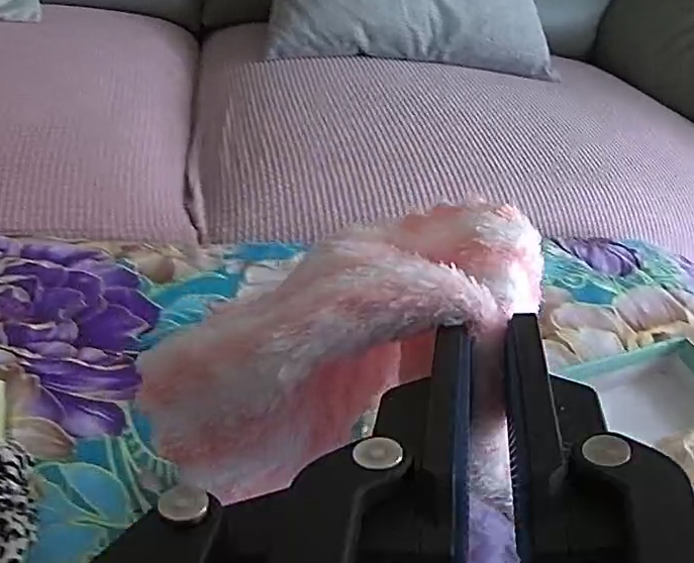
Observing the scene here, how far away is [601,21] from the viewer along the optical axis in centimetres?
102.4

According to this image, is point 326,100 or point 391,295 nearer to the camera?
point 391,295

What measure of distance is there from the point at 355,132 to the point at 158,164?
19.3cm

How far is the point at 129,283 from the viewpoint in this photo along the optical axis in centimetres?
38.0

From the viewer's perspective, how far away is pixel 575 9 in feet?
3.265

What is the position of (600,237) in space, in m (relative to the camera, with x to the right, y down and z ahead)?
(0.229, -0.036, 0.529)

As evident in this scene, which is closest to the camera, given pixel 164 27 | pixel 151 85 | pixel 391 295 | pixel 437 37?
pixel 391 295

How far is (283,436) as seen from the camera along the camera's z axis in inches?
5.48

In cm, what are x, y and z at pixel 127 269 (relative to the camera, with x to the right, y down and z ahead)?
(-14.3, -0.3, 38.8)

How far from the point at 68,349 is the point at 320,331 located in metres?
0.254

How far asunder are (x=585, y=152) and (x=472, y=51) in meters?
0.236

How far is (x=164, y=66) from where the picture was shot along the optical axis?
0.710 m

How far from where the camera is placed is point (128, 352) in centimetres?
33.7

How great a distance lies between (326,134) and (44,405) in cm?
38.0

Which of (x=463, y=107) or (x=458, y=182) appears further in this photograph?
(x=463, y=107)

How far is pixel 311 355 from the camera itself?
131mm

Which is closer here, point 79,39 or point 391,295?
point 391,295

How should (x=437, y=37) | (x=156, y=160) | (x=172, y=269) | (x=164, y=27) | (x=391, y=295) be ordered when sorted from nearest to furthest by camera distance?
(x=391, y=295)
(x=172, y=269)
(x=156, y=160)
(x=437, y=37)
(x=164, y=27)

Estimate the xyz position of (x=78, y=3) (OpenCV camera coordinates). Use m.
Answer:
(-0.419, -0.382, 0.795)

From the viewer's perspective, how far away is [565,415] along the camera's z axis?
0.298 ft

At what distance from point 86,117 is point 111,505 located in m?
0.393

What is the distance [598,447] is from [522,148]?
583 mm

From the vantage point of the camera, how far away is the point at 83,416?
0.298 metres
